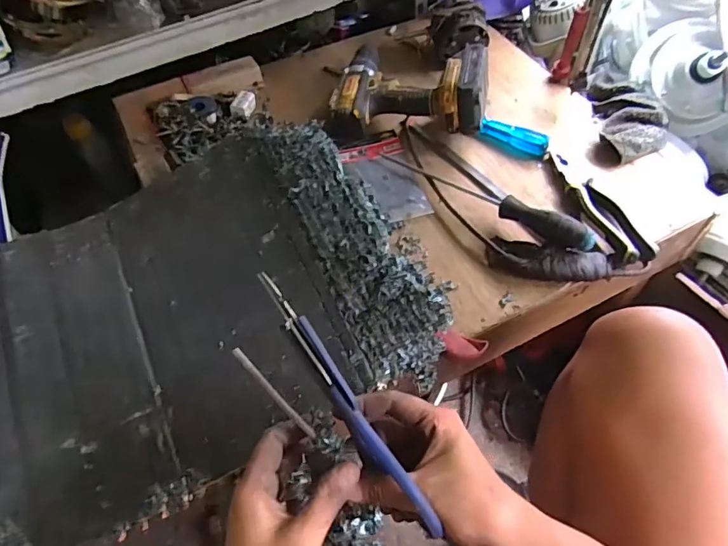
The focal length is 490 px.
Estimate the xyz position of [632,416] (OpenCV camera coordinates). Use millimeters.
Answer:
(219, 117, 401)

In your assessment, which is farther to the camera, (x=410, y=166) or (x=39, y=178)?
(x=39, y=178)

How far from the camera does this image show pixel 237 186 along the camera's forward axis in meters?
0.575

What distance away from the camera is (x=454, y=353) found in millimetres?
500

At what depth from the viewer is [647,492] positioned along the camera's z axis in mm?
387

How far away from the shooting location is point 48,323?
1.782 feet

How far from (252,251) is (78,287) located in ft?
0.694

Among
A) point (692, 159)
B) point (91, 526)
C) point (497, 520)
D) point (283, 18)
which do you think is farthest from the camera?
point (283, 18)

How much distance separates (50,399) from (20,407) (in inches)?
1.19

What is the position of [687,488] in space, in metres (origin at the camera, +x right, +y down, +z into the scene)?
(0.249, 0.166, 0.378)

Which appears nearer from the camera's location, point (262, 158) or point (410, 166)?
point (262, 158)

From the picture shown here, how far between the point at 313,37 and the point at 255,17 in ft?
0.828

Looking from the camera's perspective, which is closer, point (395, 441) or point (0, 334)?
point (395, 441)

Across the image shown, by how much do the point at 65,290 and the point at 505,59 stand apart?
72.3 centimetres

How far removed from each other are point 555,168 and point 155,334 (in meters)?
0.535

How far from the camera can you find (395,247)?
0.599 metres

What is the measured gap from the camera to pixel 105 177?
3.074 ft

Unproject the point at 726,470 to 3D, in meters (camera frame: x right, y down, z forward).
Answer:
(0.284, 0.155, 0.384)

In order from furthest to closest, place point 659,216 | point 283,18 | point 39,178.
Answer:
1. point 39,178
2. point 283,18
3. point 659,216

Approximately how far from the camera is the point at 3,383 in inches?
19.95

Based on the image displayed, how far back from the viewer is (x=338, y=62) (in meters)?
0.829

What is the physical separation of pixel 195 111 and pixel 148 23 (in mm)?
135

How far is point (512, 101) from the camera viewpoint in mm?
739
